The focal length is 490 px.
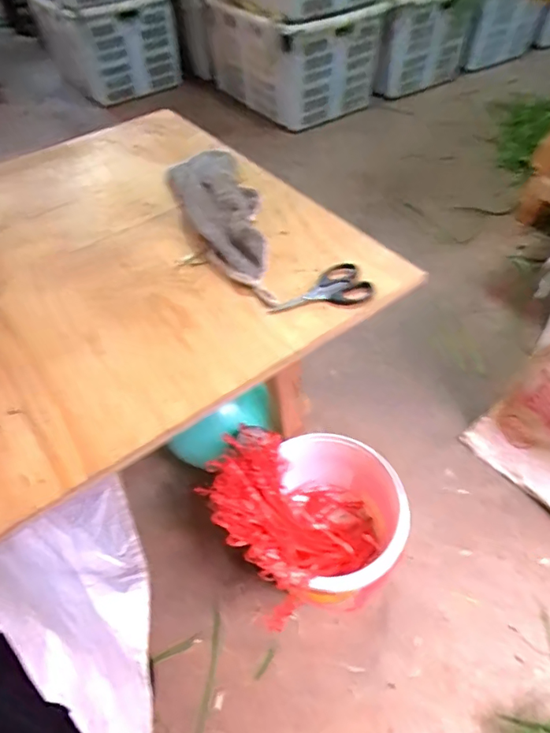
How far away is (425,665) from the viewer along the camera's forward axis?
75.4 cm

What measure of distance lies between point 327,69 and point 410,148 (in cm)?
54.8

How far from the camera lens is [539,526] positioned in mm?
901

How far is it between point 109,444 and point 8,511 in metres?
0.091

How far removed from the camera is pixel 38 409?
45.1 centimetres

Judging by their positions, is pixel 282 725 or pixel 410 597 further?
pixel 410 597

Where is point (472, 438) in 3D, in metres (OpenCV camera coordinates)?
(0.408, 0.149, 1.004)

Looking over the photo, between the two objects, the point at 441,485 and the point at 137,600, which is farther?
the point at 441,485

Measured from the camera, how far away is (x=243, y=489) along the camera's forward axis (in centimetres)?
67.6

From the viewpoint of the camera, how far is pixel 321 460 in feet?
2.852

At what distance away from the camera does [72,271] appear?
60.1cm

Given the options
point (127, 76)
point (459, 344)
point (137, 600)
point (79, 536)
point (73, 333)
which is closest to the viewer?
point (73, 333)

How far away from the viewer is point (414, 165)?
173.6 cm

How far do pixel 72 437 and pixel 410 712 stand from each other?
2.145 ft

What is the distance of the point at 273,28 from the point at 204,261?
192.5 centimetres

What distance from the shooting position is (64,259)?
24.36 inches

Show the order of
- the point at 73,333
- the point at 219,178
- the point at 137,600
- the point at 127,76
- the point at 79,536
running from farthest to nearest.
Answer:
the point at 127,76, the point at 79,536, the point at 137,600, the point at 219,178, the point at 73,333

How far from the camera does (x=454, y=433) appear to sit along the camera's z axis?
1043 mm

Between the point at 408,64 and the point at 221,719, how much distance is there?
2.517 m

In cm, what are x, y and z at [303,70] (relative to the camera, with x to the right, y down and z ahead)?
(11.5, -118.4, 194.5)

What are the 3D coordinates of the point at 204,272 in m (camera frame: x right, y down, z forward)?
(-0.084, -0.112, 0.579)

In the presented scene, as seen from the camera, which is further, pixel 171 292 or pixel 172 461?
pixel 172 461

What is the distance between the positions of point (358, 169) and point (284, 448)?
1.262 meters
